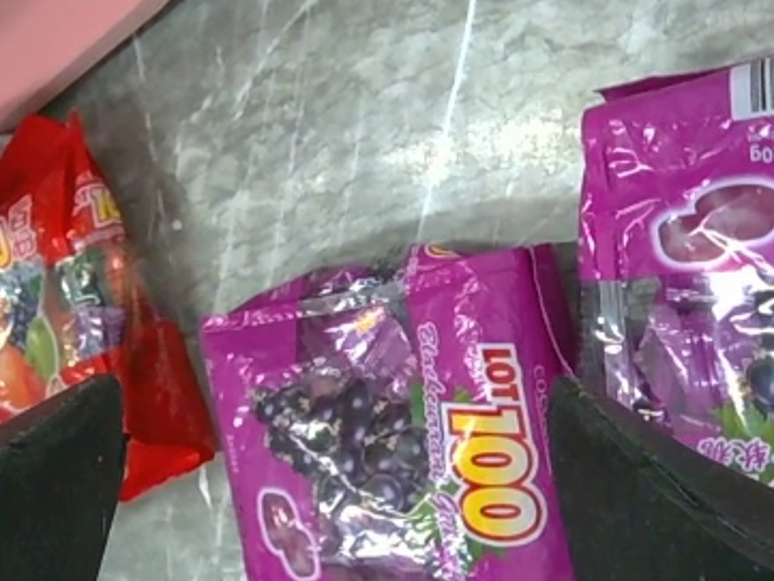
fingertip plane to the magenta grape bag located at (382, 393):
9 centimeters
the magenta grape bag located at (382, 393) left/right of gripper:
right
